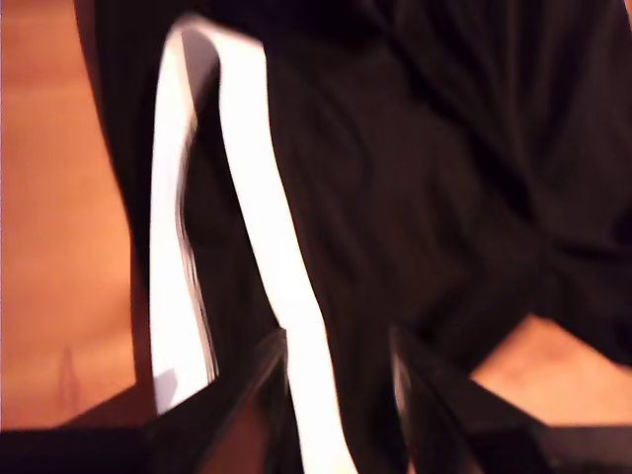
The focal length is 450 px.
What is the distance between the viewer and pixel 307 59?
28.9cm

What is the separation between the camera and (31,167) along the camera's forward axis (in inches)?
9.03

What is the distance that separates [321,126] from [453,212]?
0.102 metres

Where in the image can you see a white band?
(268,218)

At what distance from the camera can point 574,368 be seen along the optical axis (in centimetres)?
29.0

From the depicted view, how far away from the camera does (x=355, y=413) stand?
23.4 cm

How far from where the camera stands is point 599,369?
0.296 meters

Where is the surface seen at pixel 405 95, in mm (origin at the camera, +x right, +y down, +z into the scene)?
(53, -103, 305)

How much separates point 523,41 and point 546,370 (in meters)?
0.243

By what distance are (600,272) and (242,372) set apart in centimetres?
30.3

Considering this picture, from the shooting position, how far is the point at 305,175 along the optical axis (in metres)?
0.268

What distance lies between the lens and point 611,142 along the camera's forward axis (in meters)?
0.346

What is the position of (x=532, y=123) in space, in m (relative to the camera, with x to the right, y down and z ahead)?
(0.152, -0.091, 0.333)

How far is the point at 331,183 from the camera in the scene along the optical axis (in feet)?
0.894

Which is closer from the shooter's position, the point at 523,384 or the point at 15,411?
the point at 15,411

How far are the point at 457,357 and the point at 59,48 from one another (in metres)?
0.288

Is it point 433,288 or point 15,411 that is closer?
point 15,411
